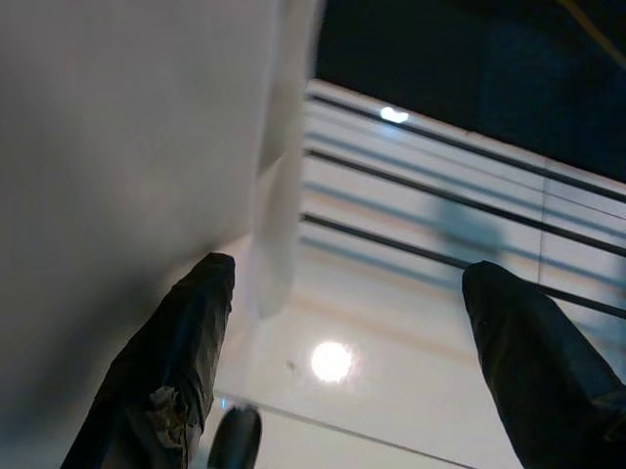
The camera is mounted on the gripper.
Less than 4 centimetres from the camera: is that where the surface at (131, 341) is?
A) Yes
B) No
B
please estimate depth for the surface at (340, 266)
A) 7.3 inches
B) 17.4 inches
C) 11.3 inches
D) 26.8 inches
D
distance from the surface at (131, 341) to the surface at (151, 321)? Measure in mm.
5 millimetres
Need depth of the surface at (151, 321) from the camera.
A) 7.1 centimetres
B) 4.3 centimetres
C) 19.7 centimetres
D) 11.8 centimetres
A
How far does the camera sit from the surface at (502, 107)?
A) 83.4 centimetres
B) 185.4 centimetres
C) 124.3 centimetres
A
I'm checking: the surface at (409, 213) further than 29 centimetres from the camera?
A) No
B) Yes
B
